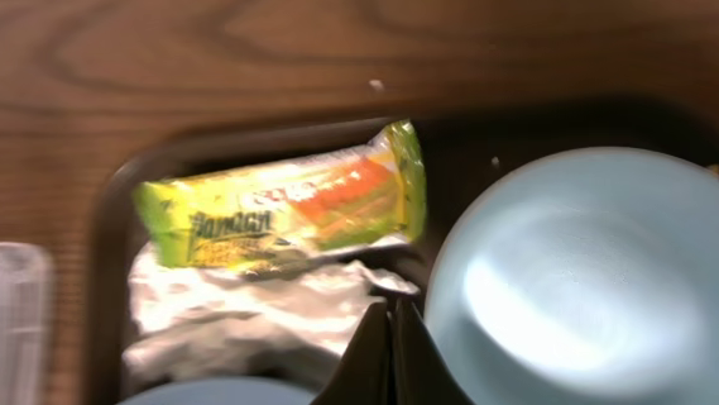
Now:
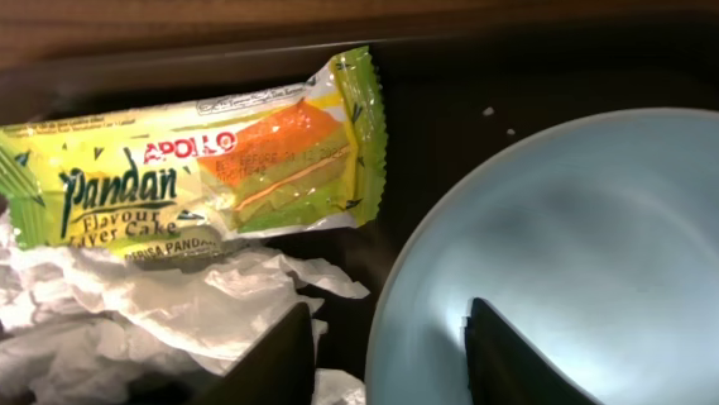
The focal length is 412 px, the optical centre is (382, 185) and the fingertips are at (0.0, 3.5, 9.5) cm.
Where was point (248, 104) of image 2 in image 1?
[325, 161]
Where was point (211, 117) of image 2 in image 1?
[299, 171]
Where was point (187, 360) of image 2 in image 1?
[292, 339]
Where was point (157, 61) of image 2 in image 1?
[257, 135]
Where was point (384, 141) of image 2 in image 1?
[424, 182]
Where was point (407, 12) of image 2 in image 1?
[435, 95]
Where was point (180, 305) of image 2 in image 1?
[284, 303]
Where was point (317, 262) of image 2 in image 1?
[379, 271]
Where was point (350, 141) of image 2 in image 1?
[399, 184]
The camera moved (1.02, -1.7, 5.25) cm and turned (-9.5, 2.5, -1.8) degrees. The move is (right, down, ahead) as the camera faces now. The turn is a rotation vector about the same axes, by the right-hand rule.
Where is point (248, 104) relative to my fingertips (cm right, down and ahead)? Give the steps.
In image 1: (325, 161)
Lens distortion: small
Corrected for the turn = (325, 161) rotated by (9.5, -2.5, 1.8) degrees = (307, 89)
Parallax in x = 307 − 248 = 59 px
Pixels from centre = 307 − 382 = -75 px
Depth = (focal length × move right − pixels from centre × move ahead) / parallax = (412 × 1.02 − (-75) × 5.25) / 59 = (420.24 − (-393.75)) / 59 = 813.99 / 59 = 13.8 cm
Right of the camera = (x − centre x) × depth / focal length = (248 − 382) × 13.8 / 412 = -4.5 cm
Down from the camera = (y − centre y) × depth / focal length = (104 − 185) × 13.8 / 412 = -2.7 cm
Offset = (right, down, depth) − fingertips = (-4.5, -2.7, 13.8) − (0.0, 3.5, 9.5) = (-4.5, -6.2, 4.3) cm
Would closing now pinch that exact spot? no
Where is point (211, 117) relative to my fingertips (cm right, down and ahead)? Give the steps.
In image 1: (299, 171)
Lens distortion: small
Corrected for the turn = (299, 171) rotated by (9.5, -2.5, 1.8) degrees = (280, 98)
Parallax in x = 280 − 211 = 69 px
Pixels from centre = 280 − 382 = -102 px
Depth = (focal length × move right − pixels from centre × move ahead) / parallax = (412 × 1.02 − (-102) × 5.25) / 69 = (420.24 − (-535.5)) / 69 = 955.74 / 69 = 13.9 cm
Right of the camera = (x − centre x) × depth / focal length = (211 − 382) × 13.9 / 412 = -5.8 cm
Down from the camera = (y − centre y) × depth / focal length = (117 − 185) × 13.9 / 412 = -2.3 cm
Offset = (right, down, depth) − fingertips = (-5.8, -2.3, 13.9) − (0.0, 3.5, 9.5) = (-5.8, -5.8, 4.4) cm
Would closing now pinch that exact spot? no
